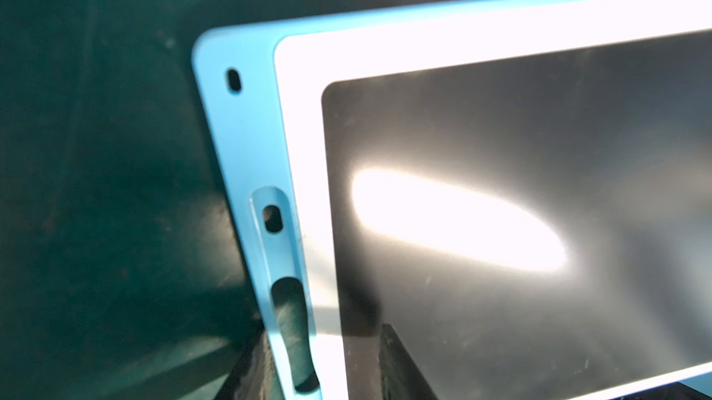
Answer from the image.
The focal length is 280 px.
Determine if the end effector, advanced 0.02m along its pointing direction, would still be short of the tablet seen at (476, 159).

nope

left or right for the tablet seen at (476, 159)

right

